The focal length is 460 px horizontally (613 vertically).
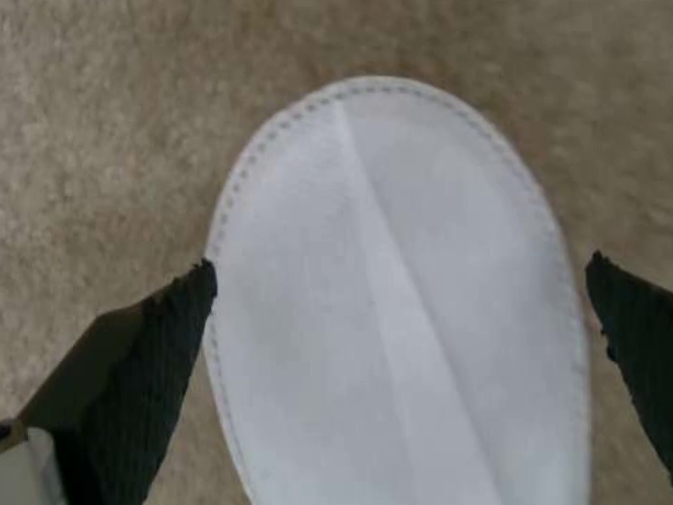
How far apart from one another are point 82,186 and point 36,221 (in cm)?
1.9

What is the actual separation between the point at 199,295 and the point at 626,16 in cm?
12.0

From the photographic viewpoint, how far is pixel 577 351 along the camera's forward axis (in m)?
0.132

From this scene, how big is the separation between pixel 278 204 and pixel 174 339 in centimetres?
4.2

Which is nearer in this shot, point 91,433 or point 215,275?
point 91,433

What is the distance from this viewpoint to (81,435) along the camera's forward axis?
74mm

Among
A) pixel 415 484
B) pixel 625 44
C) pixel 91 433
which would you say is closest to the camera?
pixel 91 433

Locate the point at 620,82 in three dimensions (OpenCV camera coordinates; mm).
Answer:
(74, -33, 116)

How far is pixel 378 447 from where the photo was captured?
0.455 feet

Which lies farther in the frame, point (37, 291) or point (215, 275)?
point (37, 291)

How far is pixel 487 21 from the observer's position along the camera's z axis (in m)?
0.117

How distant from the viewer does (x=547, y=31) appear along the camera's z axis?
4.56 inches

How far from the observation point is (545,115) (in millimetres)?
120

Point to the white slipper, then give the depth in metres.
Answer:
(395,337), 0.124 metres

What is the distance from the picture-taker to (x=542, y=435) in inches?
5.38

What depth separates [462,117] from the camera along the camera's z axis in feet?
0.401

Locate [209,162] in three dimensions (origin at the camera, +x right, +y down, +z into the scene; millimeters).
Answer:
(-37, -19, 137)

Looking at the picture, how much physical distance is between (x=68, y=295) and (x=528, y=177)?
14.6cm
